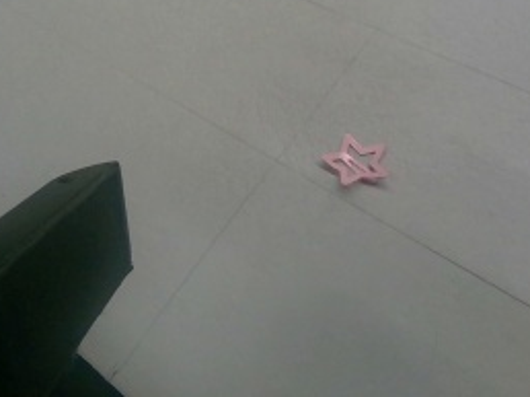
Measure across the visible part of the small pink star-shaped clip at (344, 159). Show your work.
True span ≈ 2.5 cm
Endpoints: (325, 161), (381, 156)
Span in the image = √((381 - 325)² + (161 - 156)²) = 56 px
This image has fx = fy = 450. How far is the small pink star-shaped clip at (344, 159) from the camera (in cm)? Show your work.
Depth = focal length × true span / span in the image = 450 × 2.5 / 56 = 20.1 cm
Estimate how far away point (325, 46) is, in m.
0.237
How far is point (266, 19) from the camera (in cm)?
24.9
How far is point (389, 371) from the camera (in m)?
0.162
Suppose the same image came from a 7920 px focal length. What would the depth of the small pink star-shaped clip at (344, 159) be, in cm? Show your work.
Depth = focal length × true span / span in the image = 7920 × 2.5 / 56 = 353.6 cm
